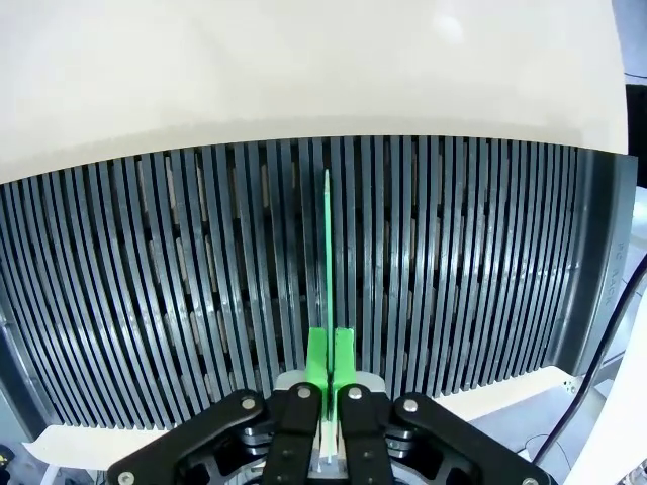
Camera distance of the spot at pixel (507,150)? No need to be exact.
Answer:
about 19 centimetres
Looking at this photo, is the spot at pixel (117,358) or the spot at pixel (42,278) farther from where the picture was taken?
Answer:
the spot at pixel (117,358)
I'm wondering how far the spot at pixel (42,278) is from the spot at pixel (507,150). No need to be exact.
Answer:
about 28 centimetres
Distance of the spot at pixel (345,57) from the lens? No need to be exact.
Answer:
about 18 centimetres
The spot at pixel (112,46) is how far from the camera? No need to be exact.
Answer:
about 15 centimetres
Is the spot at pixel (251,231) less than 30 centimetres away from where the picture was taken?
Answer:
yes
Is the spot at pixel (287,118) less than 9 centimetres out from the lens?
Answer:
no
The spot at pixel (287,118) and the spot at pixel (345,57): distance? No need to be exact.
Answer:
about 5 centimetres
